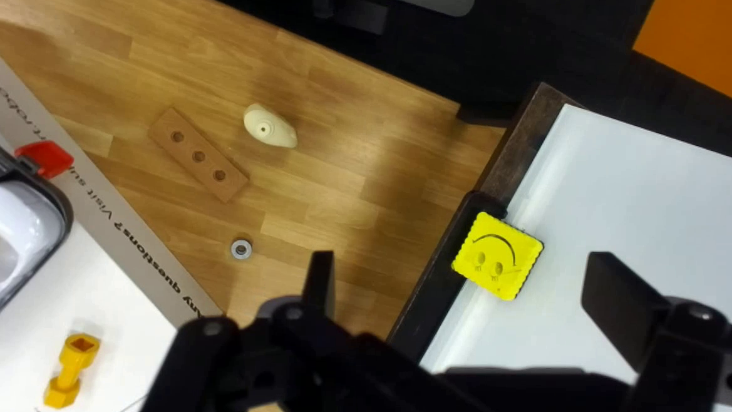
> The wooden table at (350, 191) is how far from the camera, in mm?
557 millimeters
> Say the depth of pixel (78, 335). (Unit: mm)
447 millimeters
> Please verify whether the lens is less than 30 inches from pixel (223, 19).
Yes
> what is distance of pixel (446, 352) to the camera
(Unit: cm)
38.1 centimeters
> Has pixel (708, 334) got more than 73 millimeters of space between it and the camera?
Yes
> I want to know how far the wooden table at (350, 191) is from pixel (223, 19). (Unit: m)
0.233 meters
